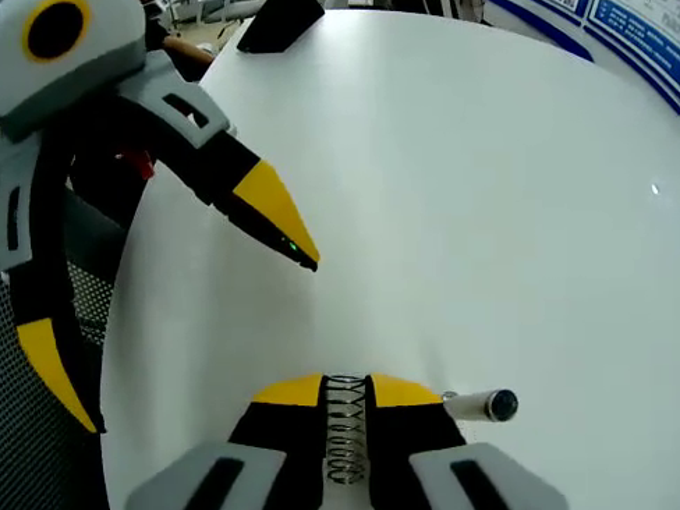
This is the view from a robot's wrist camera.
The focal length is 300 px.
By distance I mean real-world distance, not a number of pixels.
A straight line from the spot at (498, 293) to the spot at (233, 413) would be 6.2 in long.
Of the spot at (140, 301) and the spot at (354, 133), the lower depth value goes to the spot at (140, 301).
The estimated depth of the spot at (523, 382) from the camera is 5.0 in.
The spot at (498, 293) appears at a camera distance of 6.0 in.
The z-distance from the camera to the spot at (379, 230) is 6.8 in.
